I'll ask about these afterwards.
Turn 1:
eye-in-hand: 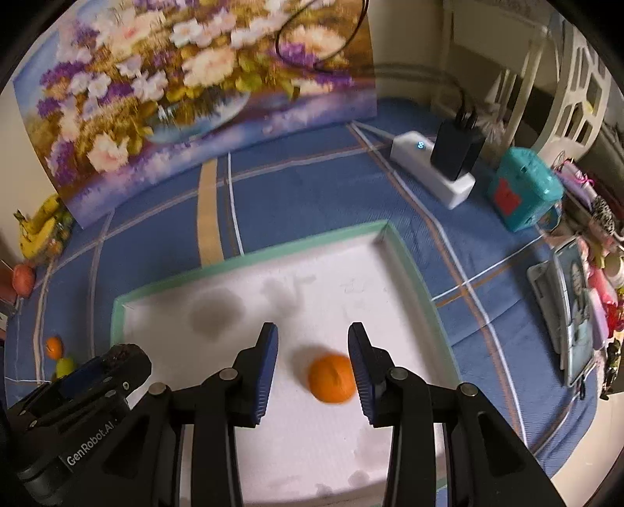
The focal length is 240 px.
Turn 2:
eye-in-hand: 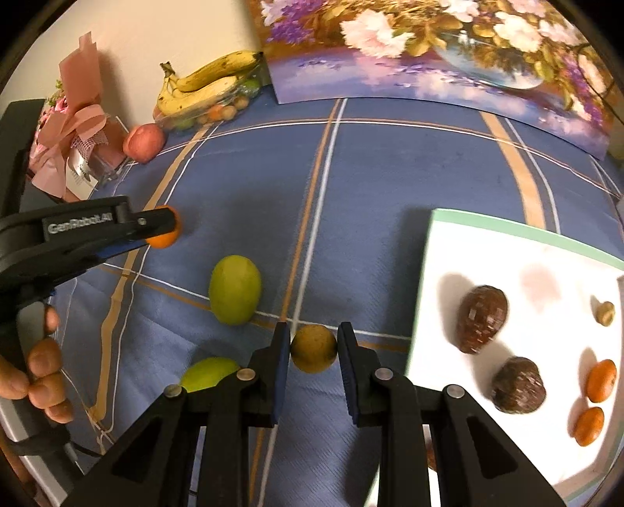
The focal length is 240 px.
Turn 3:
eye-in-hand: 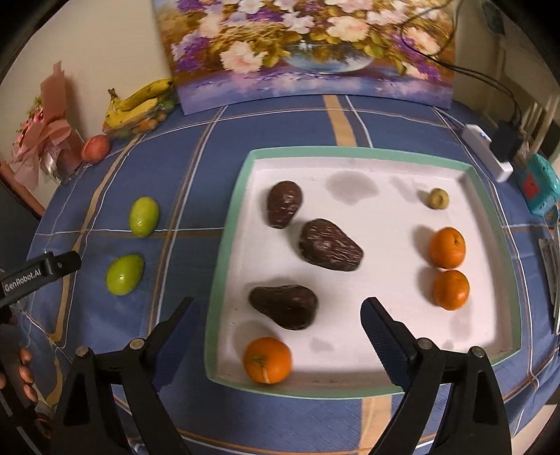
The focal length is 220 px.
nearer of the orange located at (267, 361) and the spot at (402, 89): The orange located at (267, 361)
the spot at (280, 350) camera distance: 13.3 centimetres
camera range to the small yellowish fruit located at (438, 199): 17.9 centimetres
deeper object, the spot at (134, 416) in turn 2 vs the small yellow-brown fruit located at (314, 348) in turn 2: The spot at (134, 416) in turn 2
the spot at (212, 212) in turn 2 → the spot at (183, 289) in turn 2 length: 8.3 centimetres
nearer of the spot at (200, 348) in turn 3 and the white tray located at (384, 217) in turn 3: The spot at (200, 348) in turn 3
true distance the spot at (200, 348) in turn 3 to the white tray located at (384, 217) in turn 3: 21.4 centimetres
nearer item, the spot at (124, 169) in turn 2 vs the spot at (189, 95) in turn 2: The spot at (189, 95) in turn 2
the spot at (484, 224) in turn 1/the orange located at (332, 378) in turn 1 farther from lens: The spot at (484, 224) in turn 1
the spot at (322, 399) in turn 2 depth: 14.2 centimetres
